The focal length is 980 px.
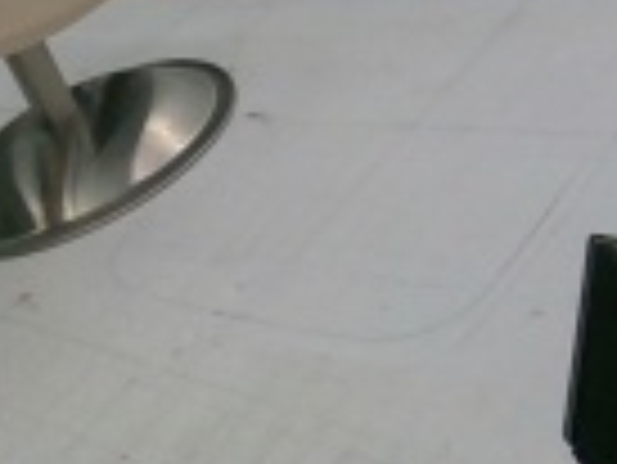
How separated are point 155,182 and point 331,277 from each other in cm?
11.0

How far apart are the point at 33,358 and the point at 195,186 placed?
0.307 ft

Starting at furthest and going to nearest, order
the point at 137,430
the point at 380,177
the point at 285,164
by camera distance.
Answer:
the point at 285,164
the point at 380,177
the point at 137,430

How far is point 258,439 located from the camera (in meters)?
0.244

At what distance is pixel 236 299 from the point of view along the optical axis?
29.6 cm

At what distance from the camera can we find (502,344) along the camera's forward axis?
24.5cm

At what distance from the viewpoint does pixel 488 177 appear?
0.305 metres

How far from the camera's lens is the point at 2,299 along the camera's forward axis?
0.344m

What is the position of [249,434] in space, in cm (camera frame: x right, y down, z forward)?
(-1.5, 5.1, 24.7)

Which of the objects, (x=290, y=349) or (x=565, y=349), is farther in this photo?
(x=290, y=349)

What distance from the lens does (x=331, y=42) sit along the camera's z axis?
428mm

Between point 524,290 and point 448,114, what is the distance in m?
0.101

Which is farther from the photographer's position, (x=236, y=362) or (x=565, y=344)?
(x=236, y=362)

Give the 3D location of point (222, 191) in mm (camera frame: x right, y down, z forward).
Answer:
(-32, -14, 355)

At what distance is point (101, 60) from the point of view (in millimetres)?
515

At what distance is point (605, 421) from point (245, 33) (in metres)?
0.395

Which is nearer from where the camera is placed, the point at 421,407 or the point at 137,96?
the point at 421,407

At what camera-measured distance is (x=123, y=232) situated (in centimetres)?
35.5

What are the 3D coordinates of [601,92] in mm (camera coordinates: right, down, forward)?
(90, -43, 323)

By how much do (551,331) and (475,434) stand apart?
35 millimetres

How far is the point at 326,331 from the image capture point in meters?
0.271

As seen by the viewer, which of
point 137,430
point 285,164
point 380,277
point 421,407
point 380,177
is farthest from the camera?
point 285,164
